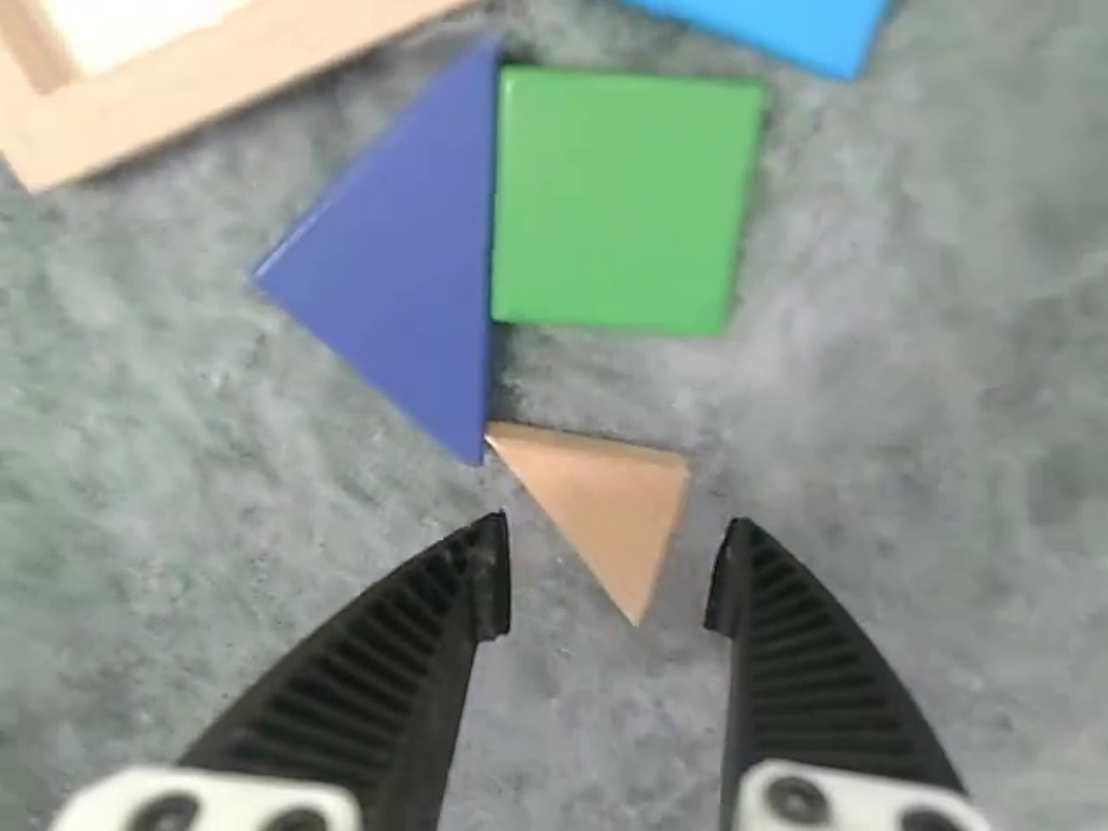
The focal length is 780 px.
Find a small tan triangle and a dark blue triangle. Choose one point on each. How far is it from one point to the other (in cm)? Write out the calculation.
Small tan triangle: pixel (601, 499), depth ≈ 13.3 cm
Dark blue triangle: pixel (405, 279), depth ≈ 11.5 cm
Offset in the image plane ≈ 4.5 cm
Depth offset = 13.3 - 11.5 = 1.8 cm
Total distance = √(offset in the image plane² + depth offset²) = √(4.5² + 1.8²) = 4.8 cm
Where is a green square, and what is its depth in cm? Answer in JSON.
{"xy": [624, 199], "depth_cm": 11.1}
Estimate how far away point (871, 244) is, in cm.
12.0
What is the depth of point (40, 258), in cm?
12.0
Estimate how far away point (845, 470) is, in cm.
13.7
